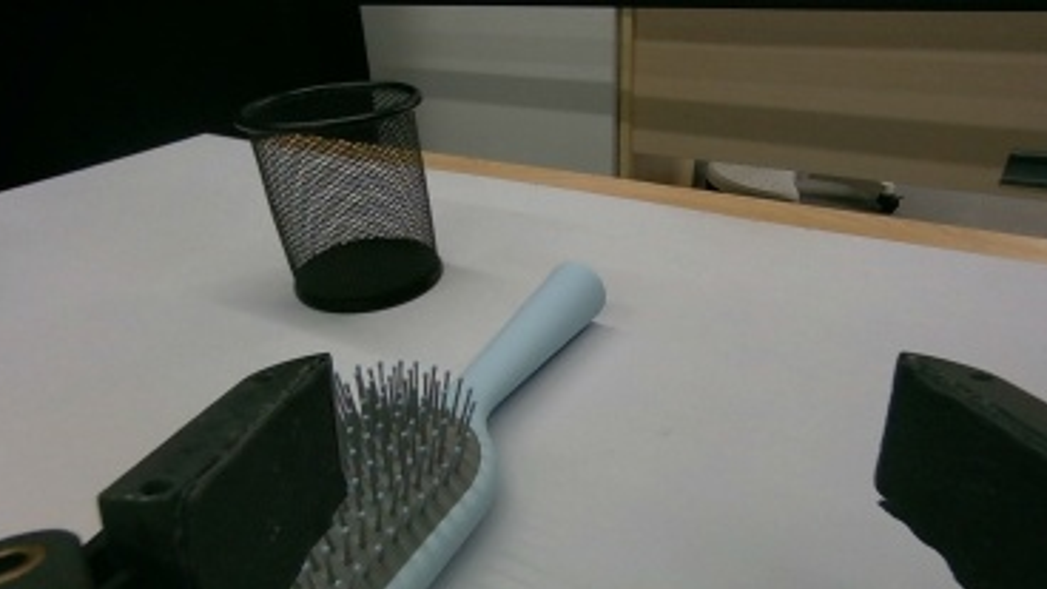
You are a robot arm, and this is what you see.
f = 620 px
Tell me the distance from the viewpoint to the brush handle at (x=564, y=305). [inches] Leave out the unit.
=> 11.0
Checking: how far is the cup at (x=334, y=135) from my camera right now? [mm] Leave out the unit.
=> 276
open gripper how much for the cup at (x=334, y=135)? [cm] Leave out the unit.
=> 7.6
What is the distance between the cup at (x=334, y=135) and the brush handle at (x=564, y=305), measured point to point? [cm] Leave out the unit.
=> 12.8
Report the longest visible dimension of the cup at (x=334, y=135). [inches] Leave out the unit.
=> 5.0
